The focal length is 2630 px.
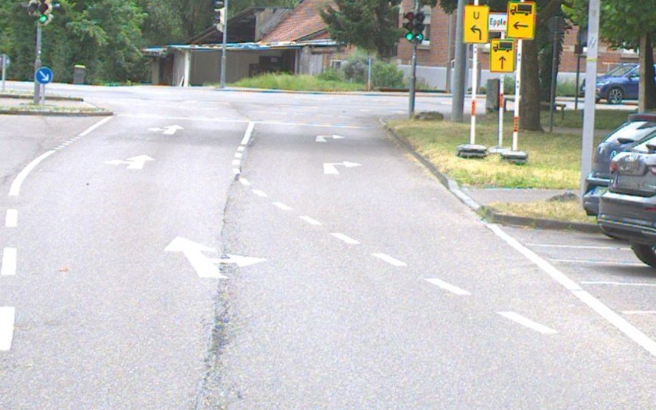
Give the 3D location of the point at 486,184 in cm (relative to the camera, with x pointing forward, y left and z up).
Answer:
(3761, -227, 30)

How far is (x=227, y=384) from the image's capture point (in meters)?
14.0

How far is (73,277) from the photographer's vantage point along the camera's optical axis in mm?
21268

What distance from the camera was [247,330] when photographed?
1690cm

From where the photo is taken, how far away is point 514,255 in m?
23.7

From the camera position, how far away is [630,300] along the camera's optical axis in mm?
19008

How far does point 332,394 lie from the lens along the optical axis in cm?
1344

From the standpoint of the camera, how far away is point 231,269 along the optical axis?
2202 centimetres

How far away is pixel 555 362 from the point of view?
14.8 m

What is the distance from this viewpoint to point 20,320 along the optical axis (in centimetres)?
1770
